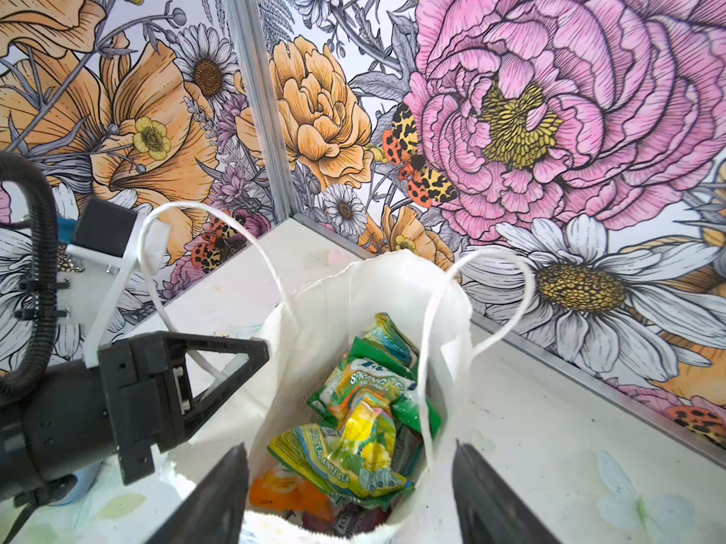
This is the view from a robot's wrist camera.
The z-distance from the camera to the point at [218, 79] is 564 mm.
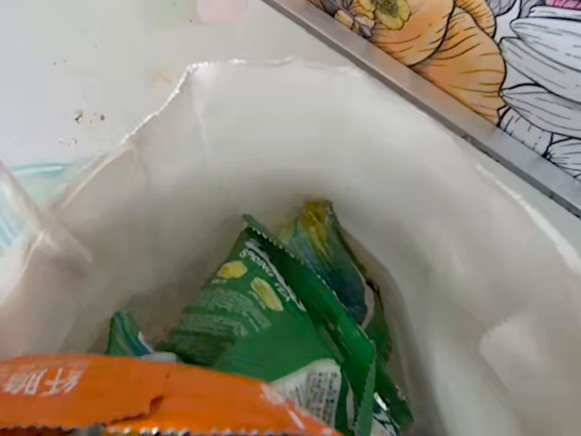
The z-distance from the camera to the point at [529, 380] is 189 mm.
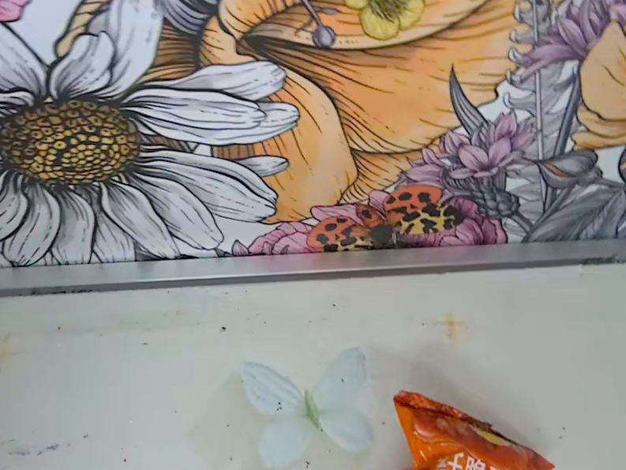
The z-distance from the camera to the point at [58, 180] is 435 mm.
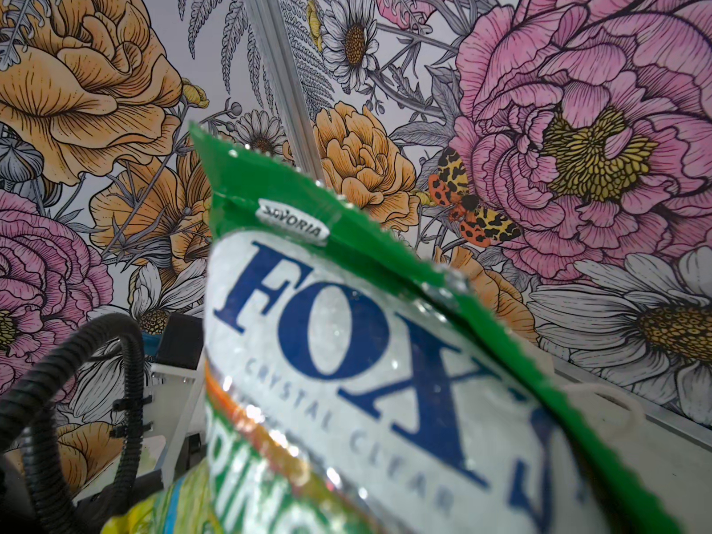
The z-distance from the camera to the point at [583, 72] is 313 mm.
